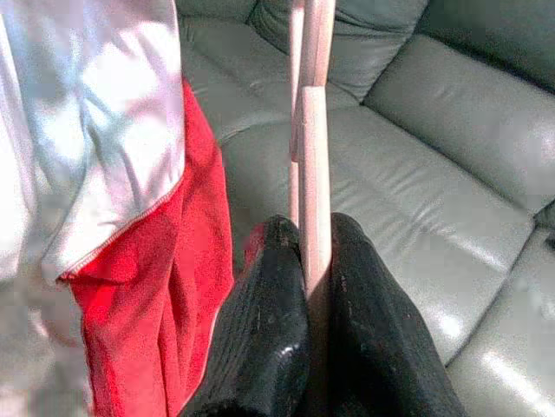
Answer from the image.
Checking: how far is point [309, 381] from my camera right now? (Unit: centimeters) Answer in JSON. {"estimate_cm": 6.5}
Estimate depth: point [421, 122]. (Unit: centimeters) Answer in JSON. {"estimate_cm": 89.0}
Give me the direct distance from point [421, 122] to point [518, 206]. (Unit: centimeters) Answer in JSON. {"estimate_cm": 30.5}
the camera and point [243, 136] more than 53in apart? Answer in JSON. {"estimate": false}
